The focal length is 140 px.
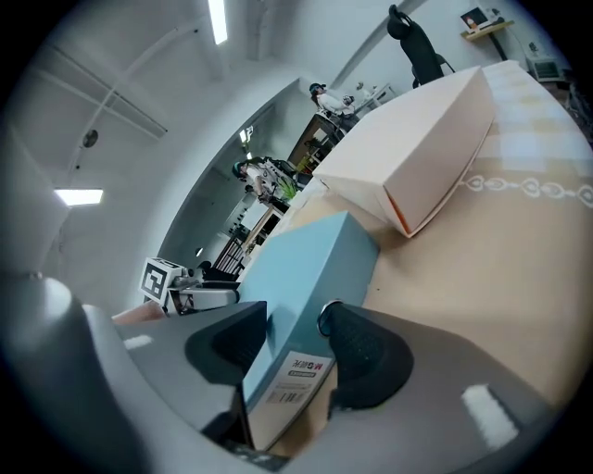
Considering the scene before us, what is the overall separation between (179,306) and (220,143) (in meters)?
2.811

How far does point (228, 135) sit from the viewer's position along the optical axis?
6.676ft

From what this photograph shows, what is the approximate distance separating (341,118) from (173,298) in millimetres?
2528

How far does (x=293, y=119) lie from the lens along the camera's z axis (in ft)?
11.830

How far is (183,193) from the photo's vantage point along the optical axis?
2054 millimetres

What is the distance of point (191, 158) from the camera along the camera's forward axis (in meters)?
1.955

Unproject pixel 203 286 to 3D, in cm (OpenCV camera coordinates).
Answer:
(-20.9, 11.2, 26.2)

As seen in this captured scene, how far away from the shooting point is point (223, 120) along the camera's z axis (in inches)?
76.37

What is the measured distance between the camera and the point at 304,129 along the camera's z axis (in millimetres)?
3767

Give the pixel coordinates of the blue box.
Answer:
[306,268]

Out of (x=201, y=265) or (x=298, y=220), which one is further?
(x=201, y=265)

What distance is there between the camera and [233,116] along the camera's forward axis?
196.2 cm

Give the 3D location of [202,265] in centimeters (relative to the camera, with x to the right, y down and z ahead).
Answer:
(-147.2, 45.7, 187.3)

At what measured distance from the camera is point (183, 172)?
77.62 inches

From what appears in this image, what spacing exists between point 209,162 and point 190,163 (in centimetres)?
37.7

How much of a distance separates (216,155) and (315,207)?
8.650ft
